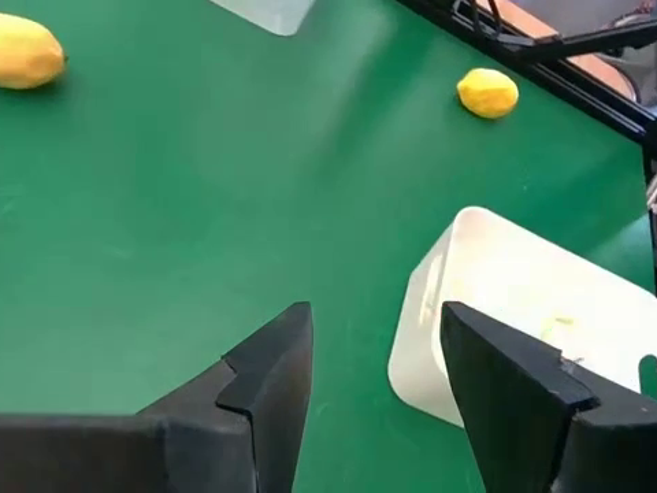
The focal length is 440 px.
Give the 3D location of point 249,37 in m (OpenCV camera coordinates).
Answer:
(-0.079, -0.210, 0.448)

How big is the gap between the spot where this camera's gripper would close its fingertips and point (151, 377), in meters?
0.21

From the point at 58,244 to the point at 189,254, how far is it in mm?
83

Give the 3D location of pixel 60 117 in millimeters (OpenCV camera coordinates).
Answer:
(-202, -98, 337)

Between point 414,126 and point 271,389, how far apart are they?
0.44m

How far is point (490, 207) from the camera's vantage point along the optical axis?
0.45 m

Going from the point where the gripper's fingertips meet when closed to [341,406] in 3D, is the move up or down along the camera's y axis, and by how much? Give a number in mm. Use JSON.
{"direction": "down", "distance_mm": 90}

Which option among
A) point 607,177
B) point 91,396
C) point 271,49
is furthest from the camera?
point 607,177

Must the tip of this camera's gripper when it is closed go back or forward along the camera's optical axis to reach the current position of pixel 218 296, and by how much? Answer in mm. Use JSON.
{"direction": "forward", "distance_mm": 204}

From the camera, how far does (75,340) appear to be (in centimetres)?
27.1

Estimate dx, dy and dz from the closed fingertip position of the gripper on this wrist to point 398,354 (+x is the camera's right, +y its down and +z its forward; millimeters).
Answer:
(39, 57, 208)

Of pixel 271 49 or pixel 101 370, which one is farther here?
pixel 271 49

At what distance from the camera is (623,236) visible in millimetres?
503

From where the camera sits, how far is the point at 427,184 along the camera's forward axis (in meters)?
0.44

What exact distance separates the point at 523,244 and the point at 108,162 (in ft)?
1.05

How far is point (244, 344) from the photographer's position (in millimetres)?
81

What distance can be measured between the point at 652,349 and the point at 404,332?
0.20 metres

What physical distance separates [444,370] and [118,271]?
219 mm

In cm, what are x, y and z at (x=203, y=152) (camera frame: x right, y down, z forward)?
(-10.2, -7.6, 36.4)

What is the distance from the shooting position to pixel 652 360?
0.34m

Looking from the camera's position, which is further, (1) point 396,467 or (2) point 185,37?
(2) point 185,37

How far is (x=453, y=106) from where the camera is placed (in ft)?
1.68

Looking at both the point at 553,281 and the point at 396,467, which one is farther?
the point at 553,281

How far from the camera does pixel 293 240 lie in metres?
0.35

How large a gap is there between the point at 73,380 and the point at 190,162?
0.18 metres

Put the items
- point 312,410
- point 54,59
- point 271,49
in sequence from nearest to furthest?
point 312,410 < point 54,59 < point 271,49

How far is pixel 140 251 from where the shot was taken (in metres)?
0.31
